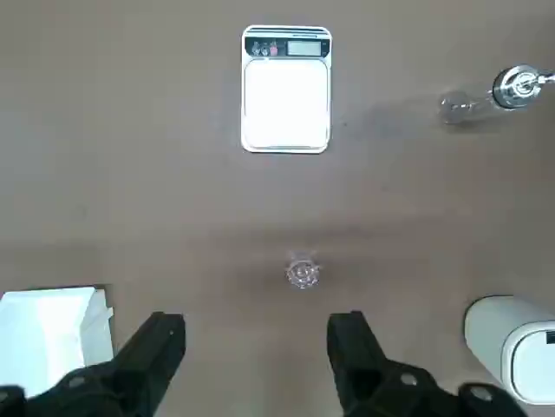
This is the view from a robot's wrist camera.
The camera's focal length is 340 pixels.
Would you mind estimating how wide the silver digital scale is in cm? Digits only.
=> 14.5
Quick question, how long is the silver digital scale in cm? Digits only.
=> 20.5
